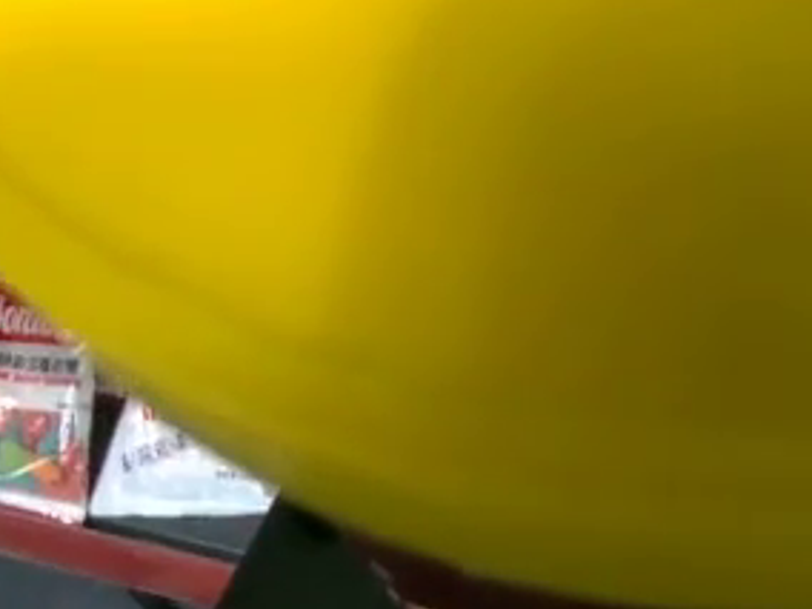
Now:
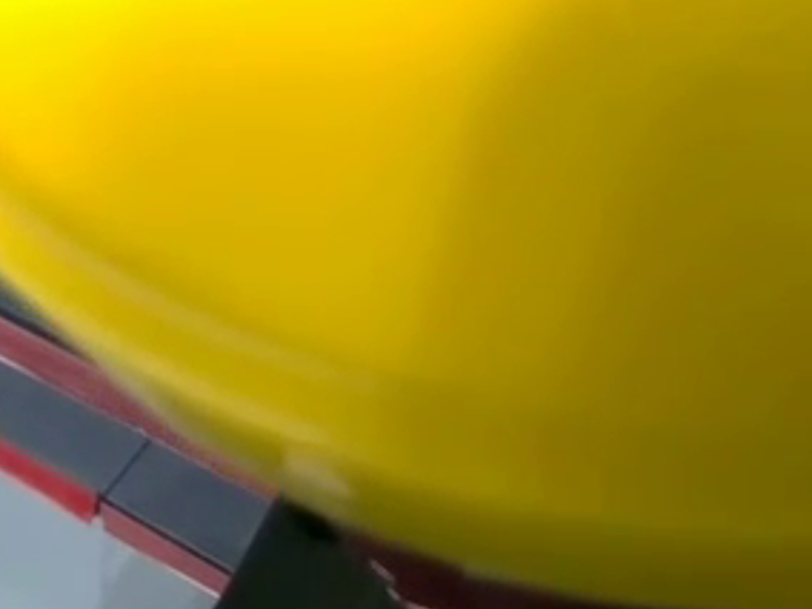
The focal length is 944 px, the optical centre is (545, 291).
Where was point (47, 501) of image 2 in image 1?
out of view
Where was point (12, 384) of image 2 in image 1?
out of view
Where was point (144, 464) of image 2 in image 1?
out of view
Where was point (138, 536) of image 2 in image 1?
out of view
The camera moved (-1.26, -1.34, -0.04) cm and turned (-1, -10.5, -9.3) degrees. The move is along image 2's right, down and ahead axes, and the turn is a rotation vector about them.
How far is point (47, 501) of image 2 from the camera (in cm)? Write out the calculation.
In image 1: out of view, so can't triangulate
Depth ~ 121.0 cm
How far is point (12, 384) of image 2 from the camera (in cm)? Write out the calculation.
In image 1: out of view, so can't triangulate
Depth ~ 118.3 cm
